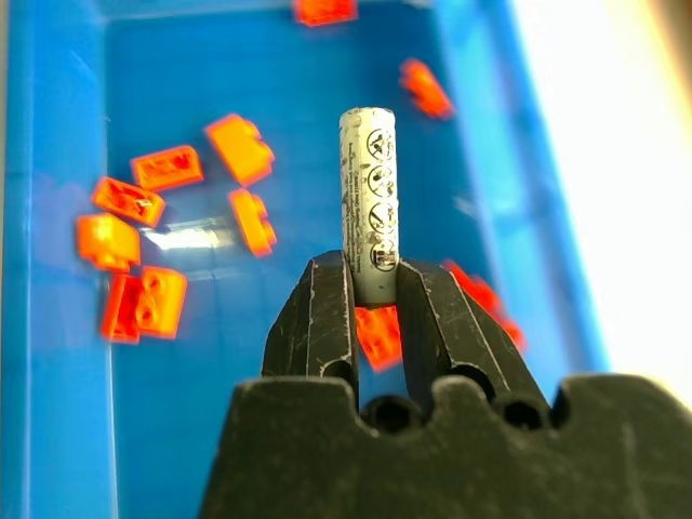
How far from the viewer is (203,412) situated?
20.2cm

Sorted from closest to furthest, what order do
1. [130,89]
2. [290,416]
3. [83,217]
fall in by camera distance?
[290,416], [83,217], [130,89]

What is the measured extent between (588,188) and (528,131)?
0.071m

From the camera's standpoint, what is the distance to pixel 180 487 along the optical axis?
195 mm

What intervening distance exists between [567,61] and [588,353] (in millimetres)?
186

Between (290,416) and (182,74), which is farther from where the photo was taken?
(182,74)

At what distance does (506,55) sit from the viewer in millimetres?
206

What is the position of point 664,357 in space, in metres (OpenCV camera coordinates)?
(0.165, 0.050, 0.216)

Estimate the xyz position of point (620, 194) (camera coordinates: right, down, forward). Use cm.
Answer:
(15.7, -3.7, 23.8)

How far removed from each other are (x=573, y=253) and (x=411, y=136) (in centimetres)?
11.0

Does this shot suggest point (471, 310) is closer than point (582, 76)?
Yes

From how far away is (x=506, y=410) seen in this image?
0.063 metres

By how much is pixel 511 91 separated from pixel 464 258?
0.086 metres

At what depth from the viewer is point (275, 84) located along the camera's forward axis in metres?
0.239

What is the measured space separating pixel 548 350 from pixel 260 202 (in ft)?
0.516

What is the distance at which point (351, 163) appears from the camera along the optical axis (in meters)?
0.105

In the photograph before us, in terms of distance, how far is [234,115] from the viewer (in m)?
0.233

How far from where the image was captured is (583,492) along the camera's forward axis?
0.047 meters

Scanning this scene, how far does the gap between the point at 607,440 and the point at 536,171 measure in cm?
16.1

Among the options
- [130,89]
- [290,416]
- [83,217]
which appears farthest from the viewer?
[130,89]

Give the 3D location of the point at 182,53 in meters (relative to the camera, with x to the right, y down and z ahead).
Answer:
(-0.090, -0.117, 0.240)

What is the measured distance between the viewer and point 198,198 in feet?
0.727
